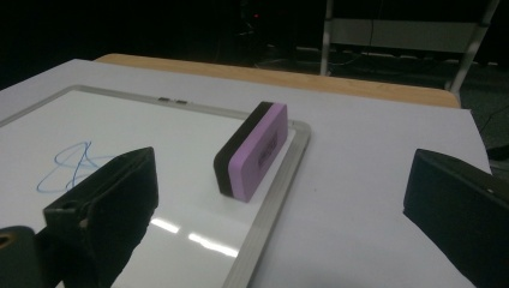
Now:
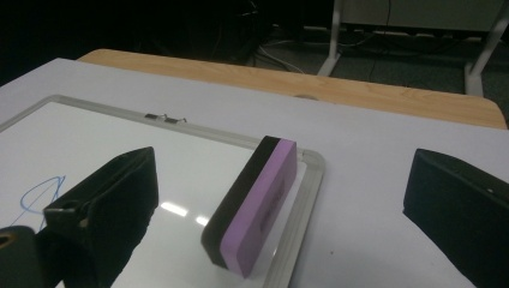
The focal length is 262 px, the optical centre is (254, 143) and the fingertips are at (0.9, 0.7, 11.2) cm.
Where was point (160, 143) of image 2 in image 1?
[172, 118]
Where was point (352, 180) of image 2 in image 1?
[333, 142]
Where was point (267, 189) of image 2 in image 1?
[263, 131]
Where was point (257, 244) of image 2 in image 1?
[255, 177]
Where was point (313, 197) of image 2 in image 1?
[301, 151]
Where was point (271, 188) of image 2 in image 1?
[267, 133]
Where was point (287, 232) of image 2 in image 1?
[278, 176]
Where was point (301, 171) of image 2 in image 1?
[291, 135]
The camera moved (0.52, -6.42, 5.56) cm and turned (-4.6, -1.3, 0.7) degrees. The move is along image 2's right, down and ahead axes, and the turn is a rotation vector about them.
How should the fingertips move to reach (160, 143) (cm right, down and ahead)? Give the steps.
In image 1: (172, 118)
Lens distortion: small
Without the rotation = (172, 118) rotated by (4.6, 1.3, -0.7) degrees = (177, 98)
Disparity in y = 98 - 143 = -45 px
Pixels from centre = 98 - 143 = -45 px
Depth = (focal length * move down - pixels from centre * move ahead) / disparity = (262 * (-6.42) - (-45) * 5.56) / (-45) = (-1682.04 - (-250.2)) / (-45) = -1431.84 / (-45) = 31.8 cm
Right of the camera = (x - centre x) * depth / focal length = (160 - 254) * 31.8 / 262 = -11.4 cm
Down from the camera = (y - centre y) * depth / focal length = (143 - 143) * 31.8 / 262 = 0.0 cm
Offset = (right, down, depth) - fingertips = (-11.4, 0.0, 31.8) - (0.9, 0.7, 11.2) = (-12.3, -0.7, 20.6) cm
Would the fingertips close on that exact spot? no
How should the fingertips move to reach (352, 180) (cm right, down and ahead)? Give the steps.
In image 1: (333, 142)
Lens distortion: small
Without the rotation = (333, 142) rotated by (4.6, 1.3, -0.7) degrees = (340, 120)
Disparity in y = 120 - 180 = -60 px
Pixels from centre = 120 - 143 = -23 px
Depth = (focal length * move down - pixels from centre * move ahead) / disparity = (262 * (-6.42) - (-23) * 5.56) / (-60) = (-1682.04 - (-127.88)) / (-60) = -1554.16 / (-60) = 25.9 cm
Right of the camera = (x - centre x) * depth / focal length = (352 - 254) * 25.9 / 262 = 9.7 cm
Down from the camera = (y - centre y) * depth / focal length = (180 - 143) * 25.9 / 262 = 3.7 cm
Offset = (right, down, depth) - fingertips = (9.7, 3.7, 25.9) - (0.9, 0.7, 11.2) = (8.8, 3.0, 14.7) cm
Would the fingertips close on that exact spot? no
